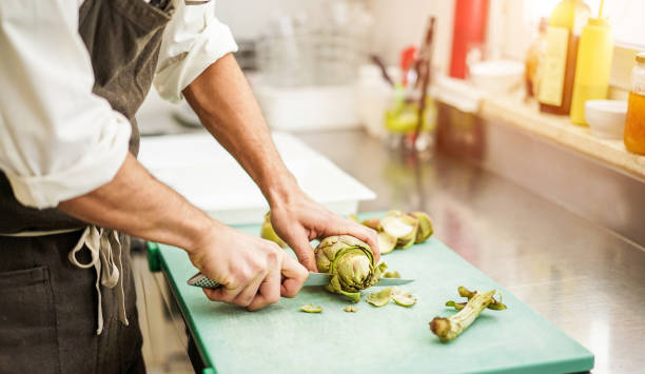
What depth would a depth sensor at the camera report for the apron string at [103, 266]?
A. 492 centimeters
B. 283 centimeters
C. 163 centimeters
C.
Estimate the camera's range to the artichoke at [348, 264].
A. 344 centimeters
B. 161 centimeters
B.
What gripper opening do I need for the yellow bottle at [591, 66]?
A. 25 centimeters
B. 12 centimeters
C. 3 centimeters
D. 6 centimeters
D.
